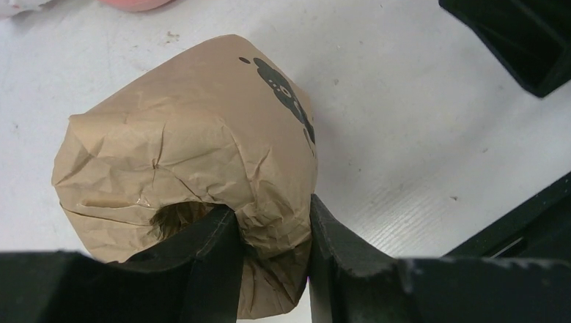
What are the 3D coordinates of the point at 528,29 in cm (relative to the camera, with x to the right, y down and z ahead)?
(10.2, -5.5, 13.1)

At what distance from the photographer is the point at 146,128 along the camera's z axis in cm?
10.6

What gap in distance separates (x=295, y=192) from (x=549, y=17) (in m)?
0.121

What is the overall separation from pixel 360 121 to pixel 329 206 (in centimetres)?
8.9

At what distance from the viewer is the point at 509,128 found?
279mm

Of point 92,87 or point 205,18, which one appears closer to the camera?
point 205,18

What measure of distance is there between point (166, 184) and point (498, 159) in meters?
0.289

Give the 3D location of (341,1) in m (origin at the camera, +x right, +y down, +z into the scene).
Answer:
(0.054, -0.154, 0.305)

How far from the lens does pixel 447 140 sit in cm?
29.1

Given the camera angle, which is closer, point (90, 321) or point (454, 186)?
point (90, 321)

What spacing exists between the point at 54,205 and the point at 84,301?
44.8 centimetres

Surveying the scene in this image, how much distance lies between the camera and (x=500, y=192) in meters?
0.283

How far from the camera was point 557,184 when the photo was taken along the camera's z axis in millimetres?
273

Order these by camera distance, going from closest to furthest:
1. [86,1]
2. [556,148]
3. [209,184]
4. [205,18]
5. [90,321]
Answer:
[90,321] → [209,184] → [556,148] → [205,18] → [86,1]

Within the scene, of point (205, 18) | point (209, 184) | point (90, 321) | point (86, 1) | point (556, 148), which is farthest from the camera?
point (86, 1)

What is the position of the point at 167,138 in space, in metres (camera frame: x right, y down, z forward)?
(-0.039, -0.008, 0.106)

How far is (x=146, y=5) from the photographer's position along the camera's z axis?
32.7cm

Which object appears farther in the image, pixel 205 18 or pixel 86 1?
pixel 86 1

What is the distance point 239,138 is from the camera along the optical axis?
4.20 inches

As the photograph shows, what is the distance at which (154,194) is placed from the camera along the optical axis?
0.374 feet

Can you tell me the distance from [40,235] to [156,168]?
0.401m

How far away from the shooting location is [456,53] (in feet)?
0.937

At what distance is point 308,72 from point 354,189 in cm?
12.4
